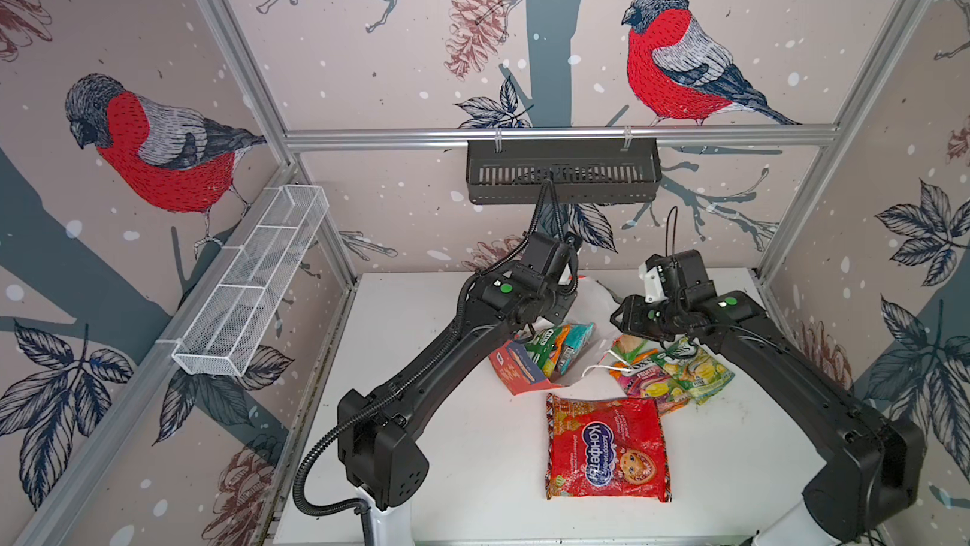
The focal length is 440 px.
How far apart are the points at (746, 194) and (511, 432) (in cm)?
81.1
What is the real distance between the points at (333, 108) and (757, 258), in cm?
113.4
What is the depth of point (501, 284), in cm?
57.6
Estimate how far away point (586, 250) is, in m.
1.222
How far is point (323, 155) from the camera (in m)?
1.000
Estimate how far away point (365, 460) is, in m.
0.496
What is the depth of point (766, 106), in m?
0.922
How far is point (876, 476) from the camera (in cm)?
43.0
